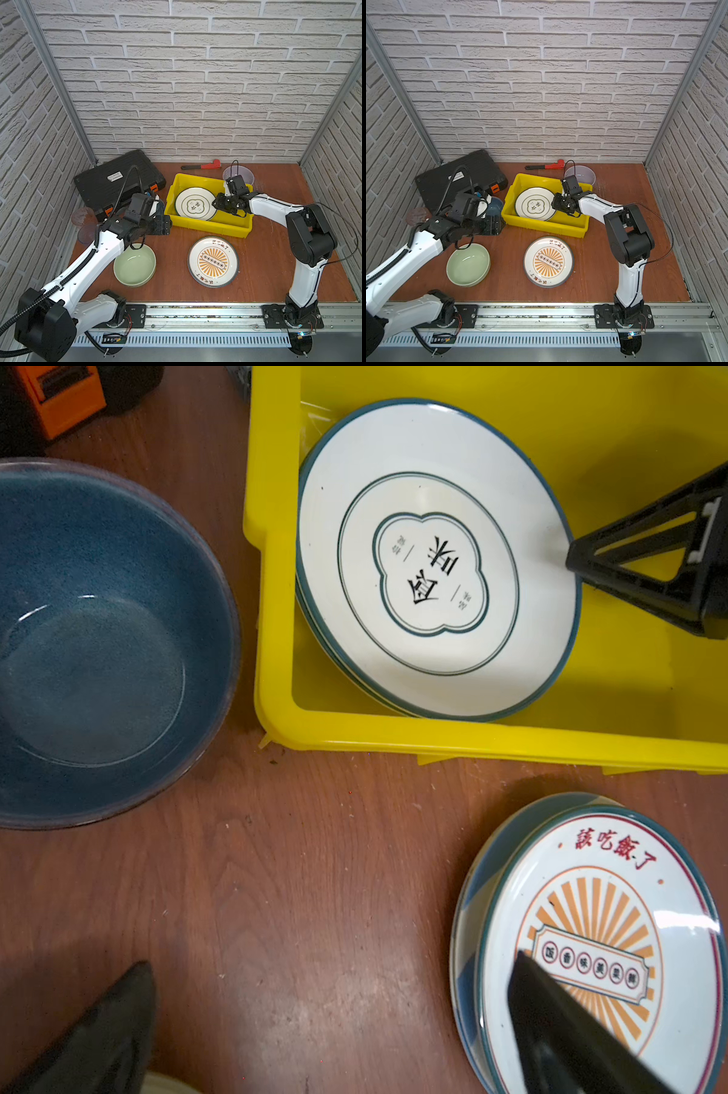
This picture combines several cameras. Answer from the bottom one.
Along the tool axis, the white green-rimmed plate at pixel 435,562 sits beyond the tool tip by 9.2 in.
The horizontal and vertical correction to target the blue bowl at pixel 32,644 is 5.9 in left and 1.5 in up.
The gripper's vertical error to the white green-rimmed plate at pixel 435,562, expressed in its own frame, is 2.6 in up.
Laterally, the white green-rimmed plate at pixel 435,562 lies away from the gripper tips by 2.8 in right.
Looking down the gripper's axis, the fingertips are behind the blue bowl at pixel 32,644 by 5.8 in.
